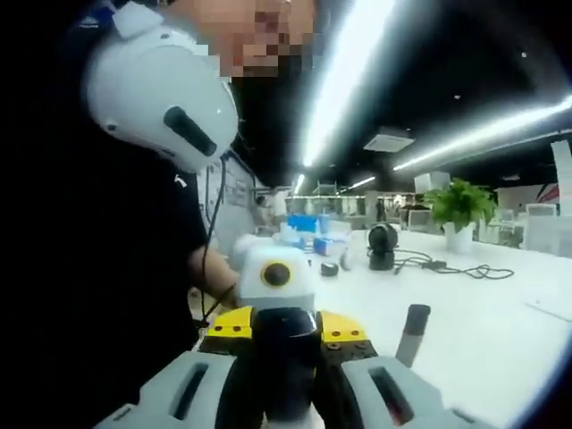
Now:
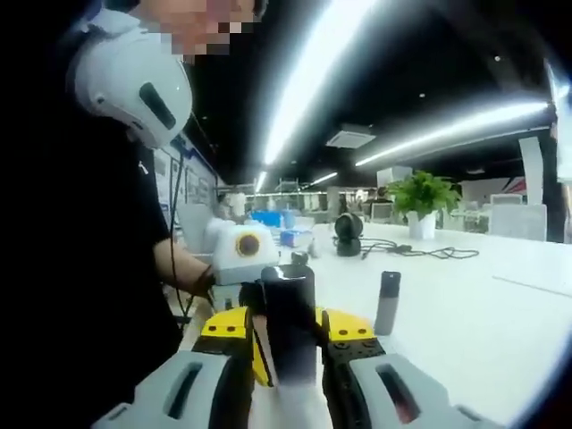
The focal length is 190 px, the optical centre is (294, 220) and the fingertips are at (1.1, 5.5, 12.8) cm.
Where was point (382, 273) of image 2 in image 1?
[410, 306]
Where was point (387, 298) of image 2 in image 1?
[412, 335]
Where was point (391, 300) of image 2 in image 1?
[415, 338]
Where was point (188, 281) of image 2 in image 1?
[215, 288]
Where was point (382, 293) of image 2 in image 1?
[406, 329]
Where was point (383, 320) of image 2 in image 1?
[405, 354]
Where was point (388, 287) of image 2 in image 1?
[414, 323]
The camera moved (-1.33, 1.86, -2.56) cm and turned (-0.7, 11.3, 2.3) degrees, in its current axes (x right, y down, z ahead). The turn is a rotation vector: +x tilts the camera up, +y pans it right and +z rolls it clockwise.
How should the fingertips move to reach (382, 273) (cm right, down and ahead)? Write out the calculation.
Same point in image 1: (410, 306)
Lens distortion: too large to triangulate
Depth by eye ≈ 19.1 cm
Right of the camera ≈ 10.0 cm
Down from the camera ≈ 5.9 cm
Offset = (right, down, depth) - fingertips = (10.0, 5.9, 19.1) - (1.1, 5.5, 12.8) = (8.9, 0.4, 6.3) cm
Between the fingers? no
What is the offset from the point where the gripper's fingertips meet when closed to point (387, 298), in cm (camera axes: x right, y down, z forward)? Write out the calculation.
Same point in image 1: (412, 335)
Lens distortion: too large to triangulate
Depth by eye ≈ 18.2 cm
Right of the camera ≈ 10.5 cm
Down from the camera ≈ 8.7 cm
Offset = (right, down, depth) - fingertips = (10.5, 8.7, 18.2) - (1.1, 5.5, 12.8) = (9.4, 3.2, 5.4) cm
Between the fingers? no
